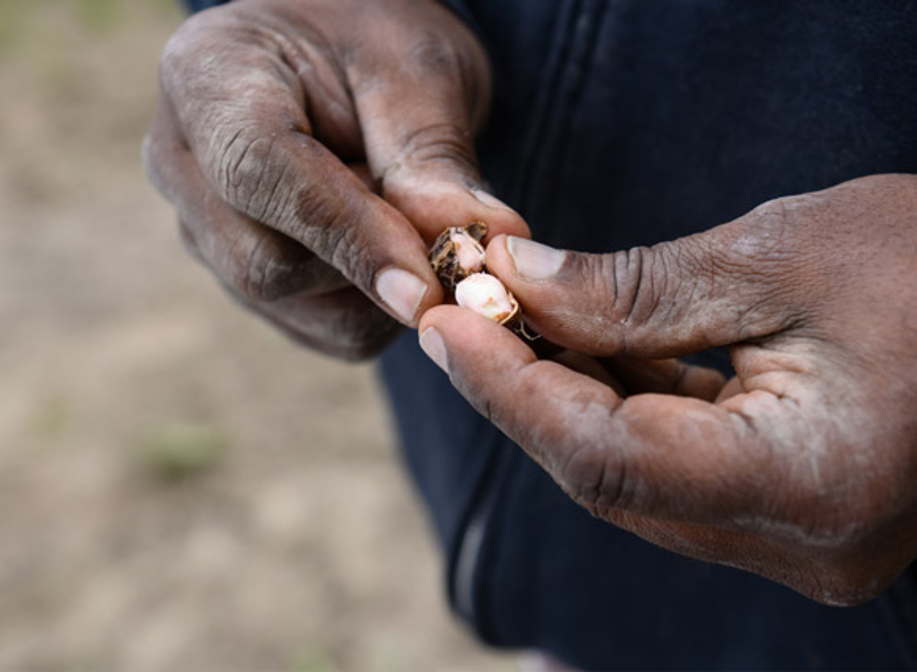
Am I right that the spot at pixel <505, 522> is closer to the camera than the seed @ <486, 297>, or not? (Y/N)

N.

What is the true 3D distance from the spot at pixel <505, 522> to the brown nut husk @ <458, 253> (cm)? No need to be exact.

About 11 cm.

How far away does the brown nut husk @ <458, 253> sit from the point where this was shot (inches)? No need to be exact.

About 11 in.

